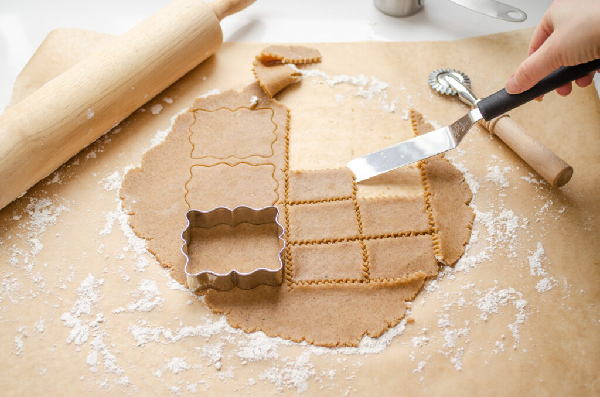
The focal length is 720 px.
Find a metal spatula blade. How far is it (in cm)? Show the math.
Location: (413, 149)
Opposite edges: (354, 173), (481, 117)
Apparent size = √((481 - 354)² + (173 - 117)²) = 139 px
Physical size ≈ 10.2 cm
Distance = focal length · physical size / apparent size = 720 · 10.2 / 139 = 52.8 cm
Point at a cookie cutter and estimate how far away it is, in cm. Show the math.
Location: (234, 274)
Opposite edges: (184, 270), (282, 225)
Apparent size = √((282 - 184)² + (270 - 225)²) = 108 px
Physical size ≈ 7.3 cm
Distance = focal length · physical size / apparent size = 720 · 7.3 / 108 = 48.7 cm
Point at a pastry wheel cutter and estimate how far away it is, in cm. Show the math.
Location: (505, 129)
Opposite edges: (433, 70), (568, 180)
Apparent size = √((568 - 433)² + (180 - 70)²) = 174 px
Physical size ≈ 13.1 cm
Distance = focal length · physical size / apparent size = 720 · 13.1 / 174 = 54.2 cm
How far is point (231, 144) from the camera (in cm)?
56.0
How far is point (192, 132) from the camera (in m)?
0.564
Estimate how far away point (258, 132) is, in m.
0.567
